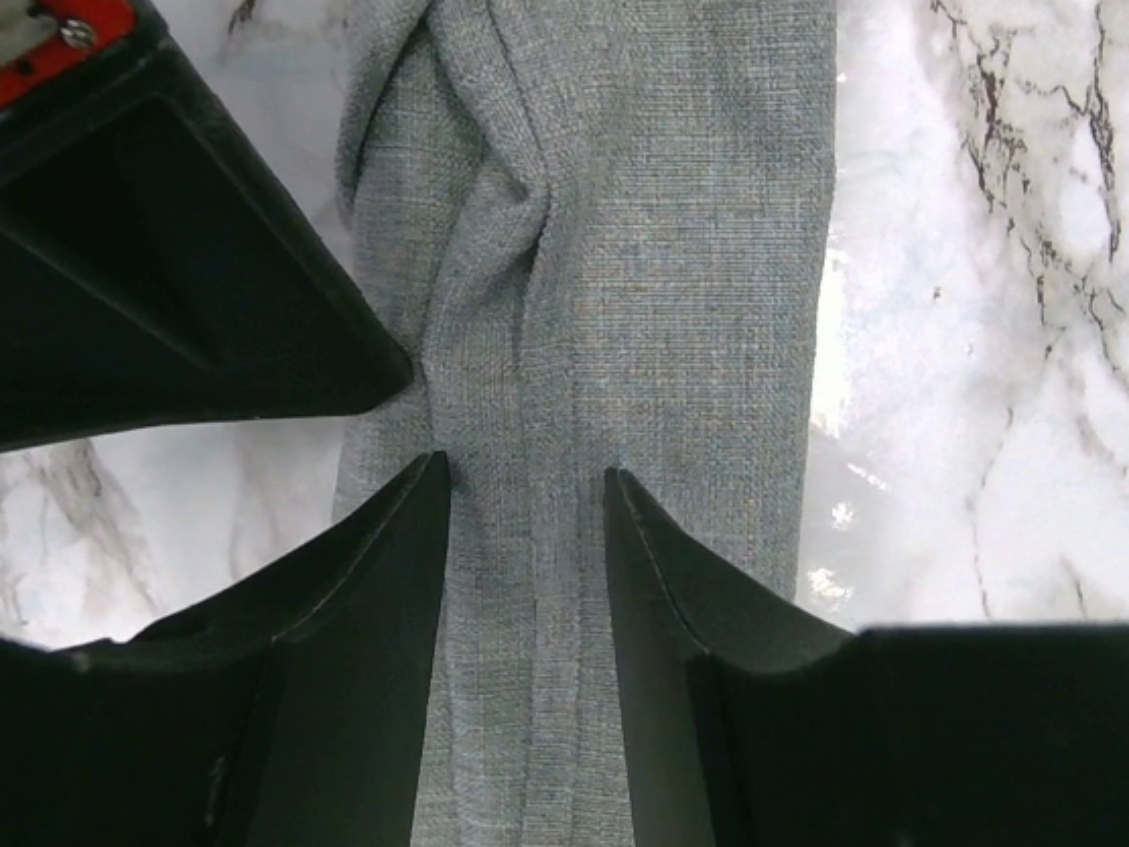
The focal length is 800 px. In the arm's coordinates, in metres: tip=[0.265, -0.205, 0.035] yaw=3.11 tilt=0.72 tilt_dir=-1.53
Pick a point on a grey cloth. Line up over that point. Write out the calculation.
Grey cloth: at (585, 133)
Spot straight below the gripper: (524, 474)
Gap right in the image ≈ 0.012 m
Gap up in the image ≈ 0.065 m
Image right, in the arm's axes = (cos(yaw), sin(yaw)) = (cos(3.11), sin(3.11)) = (-1.000, 0.032)
Image up, in the arm's axes = (-sin(yaw), cos(yaw)) = (-0.032, -1.000)
Move = gap right · image right + gap up · image up = 0.012 · (-1.000, 0.032) + 0.065 · (-0.032, -1.000) = (-0.014, -0.065) m
Goal = tip + move = (0.265, -0.205) + (-0.014, -0.065) = (0.251, -0.270) m
Length of the move = √((-0.014)² + (-0.065)²) = 0.066 m
Lined up to begin with (within 0.02 m)? 0.066 ≥ 0.02, so no
